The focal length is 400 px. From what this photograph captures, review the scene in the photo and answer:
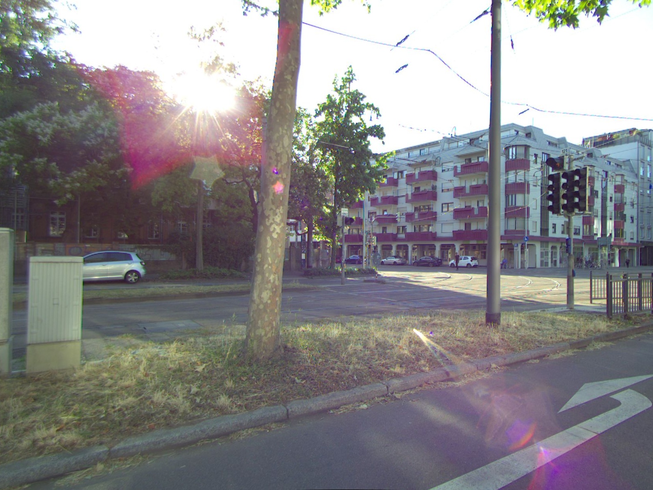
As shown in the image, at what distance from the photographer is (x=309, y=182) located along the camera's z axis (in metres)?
28.9

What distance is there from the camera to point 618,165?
69.0m

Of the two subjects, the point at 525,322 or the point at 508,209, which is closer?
the point at 525,322

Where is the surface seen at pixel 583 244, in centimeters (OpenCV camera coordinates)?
(3791, -6, 5728)

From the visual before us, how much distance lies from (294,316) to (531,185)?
49207 mm

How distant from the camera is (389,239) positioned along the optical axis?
63.5 m

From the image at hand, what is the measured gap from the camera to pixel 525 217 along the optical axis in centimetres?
4885

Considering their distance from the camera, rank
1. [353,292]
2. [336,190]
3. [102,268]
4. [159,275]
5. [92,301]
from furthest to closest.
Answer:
1. [336,190]
2. [159,275]
3. [102,268]
4. [353,292]
5. [92,301]

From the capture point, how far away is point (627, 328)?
23.7ft

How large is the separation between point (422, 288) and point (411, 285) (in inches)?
56.7

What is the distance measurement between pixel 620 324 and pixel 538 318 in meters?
1.57

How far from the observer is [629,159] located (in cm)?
6804

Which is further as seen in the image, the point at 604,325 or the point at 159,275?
the point at 159,275

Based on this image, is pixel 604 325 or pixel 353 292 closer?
pixel 604 325

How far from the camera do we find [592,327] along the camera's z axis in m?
6.89

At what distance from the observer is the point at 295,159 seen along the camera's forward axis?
25630 millimetres

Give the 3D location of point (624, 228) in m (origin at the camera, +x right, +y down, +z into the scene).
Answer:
(50.66, -2.62, 65.53)

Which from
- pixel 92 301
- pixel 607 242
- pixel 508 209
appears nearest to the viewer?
pixel 92 301

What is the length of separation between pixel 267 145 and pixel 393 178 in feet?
194

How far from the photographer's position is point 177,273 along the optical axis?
22.1m

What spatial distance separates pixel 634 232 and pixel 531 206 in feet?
110

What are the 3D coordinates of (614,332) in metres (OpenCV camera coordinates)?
(5.22, 1.52, 6.97)

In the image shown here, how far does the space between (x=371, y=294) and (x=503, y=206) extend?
40741 millimetres
